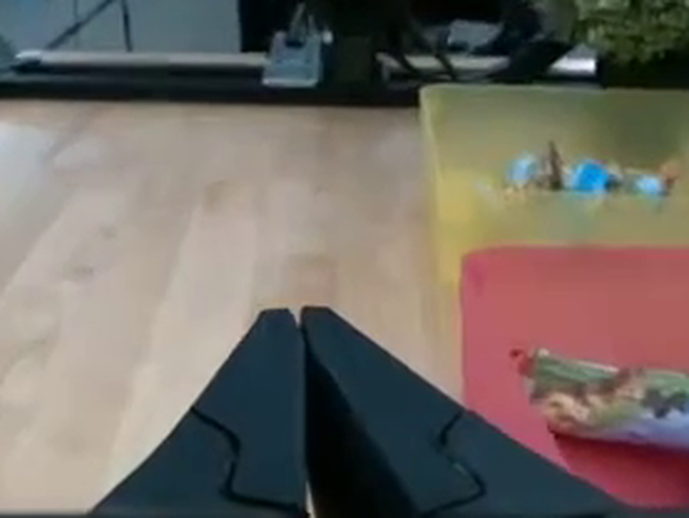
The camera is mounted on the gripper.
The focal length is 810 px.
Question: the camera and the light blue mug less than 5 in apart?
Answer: I don't see the light blue mug anywhere in the frame.

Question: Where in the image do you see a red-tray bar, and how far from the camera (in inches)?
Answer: (x=670, y=407), 13.1 in

